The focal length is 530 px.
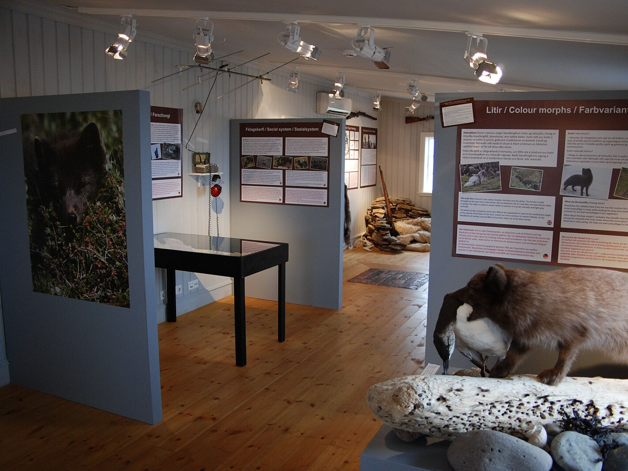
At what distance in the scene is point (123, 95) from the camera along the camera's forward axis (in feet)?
9.56

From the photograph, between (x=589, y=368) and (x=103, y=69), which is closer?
(x=589, y=368)

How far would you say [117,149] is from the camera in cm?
300

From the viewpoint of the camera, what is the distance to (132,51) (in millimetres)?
4647

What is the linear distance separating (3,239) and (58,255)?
57cm

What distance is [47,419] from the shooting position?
327cm

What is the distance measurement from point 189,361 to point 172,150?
195cm

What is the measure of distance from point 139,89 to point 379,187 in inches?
316

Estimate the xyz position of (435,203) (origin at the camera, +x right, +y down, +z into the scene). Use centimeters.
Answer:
(70, -19, 305)

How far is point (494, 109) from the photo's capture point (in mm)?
2852

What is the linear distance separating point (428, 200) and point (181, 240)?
268 inches

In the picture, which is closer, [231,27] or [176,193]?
[231,27]

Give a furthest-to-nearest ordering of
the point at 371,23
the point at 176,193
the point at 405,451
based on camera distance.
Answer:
the point at 176,193 → the point at 371,23 → the point at 405,451

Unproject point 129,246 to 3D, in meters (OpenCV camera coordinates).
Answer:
(-1.05, 0.07, 3.06)

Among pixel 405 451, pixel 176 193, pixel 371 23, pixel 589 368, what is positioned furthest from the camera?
pixel 176 193

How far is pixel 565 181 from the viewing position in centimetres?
273

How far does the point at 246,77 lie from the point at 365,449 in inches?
202

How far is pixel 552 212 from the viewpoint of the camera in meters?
2.77

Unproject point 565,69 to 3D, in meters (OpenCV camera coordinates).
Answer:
(2.19, -1.45, 4.61)

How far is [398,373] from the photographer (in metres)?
4.02

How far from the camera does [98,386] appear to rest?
11.0ft

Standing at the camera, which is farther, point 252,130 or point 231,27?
point 252,130

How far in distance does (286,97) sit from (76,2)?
12.5 feet
